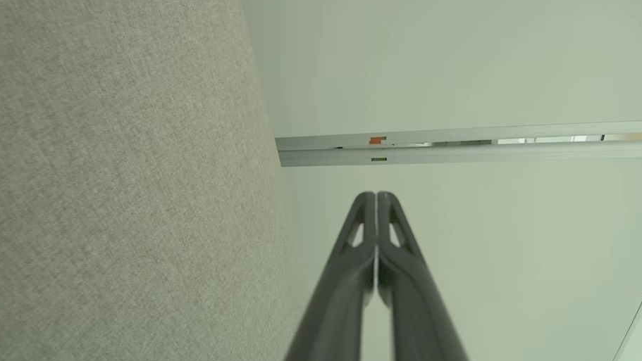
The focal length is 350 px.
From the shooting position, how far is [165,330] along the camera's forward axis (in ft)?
0.743

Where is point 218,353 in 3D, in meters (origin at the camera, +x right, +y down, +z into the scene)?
(-0.082, 0.140, 0.284)

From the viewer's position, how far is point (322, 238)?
91.7 cm

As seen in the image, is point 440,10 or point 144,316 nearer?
point 144,316

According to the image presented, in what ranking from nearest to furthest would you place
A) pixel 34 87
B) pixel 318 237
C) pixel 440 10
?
1. pixel 34 87
2. pixel 440 10
3. pixel 318 237

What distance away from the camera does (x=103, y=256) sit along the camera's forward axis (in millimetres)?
185

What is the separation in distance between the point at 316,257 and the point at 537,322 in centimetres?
74.0

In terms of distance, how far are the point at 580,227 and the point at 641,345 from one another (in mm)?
655

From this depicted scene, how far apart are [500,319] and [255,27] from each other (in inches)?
41.64

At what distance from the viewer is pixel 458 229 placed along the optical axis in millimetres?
851

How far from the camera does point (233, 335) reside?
0.309 m

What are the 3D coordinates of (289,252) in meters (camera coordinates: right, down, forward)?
(-0.042, 0.099, 0.484)

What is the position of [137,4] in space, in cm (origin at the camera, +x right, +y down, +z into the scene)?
(-10.7, -10.4, 21.3)

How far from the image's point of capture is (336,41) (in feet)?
2.197

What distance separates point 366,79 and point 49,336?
0.640 meters

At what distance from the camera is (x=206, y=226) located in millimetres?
275

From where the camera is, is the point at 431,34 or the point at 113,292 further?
the point at 431,34

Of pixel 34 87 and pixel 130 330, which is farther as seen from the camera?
pixel 130 330

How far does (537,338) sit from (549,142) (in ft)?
2.365

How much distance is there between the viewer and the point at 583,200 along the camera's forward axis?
77.4cm

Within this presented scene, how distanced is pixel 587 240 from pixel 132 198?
3.416ft

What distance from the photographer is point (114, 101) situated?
0.195 meters

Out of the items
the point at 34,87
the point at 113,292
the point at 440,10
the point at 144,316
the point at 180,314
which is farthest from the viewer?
the point at 440,10
